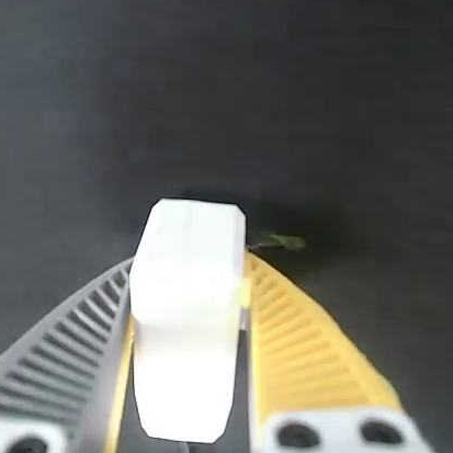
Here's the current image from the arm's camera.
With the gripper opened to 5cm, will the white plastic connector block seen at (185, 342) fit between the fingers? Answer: yes
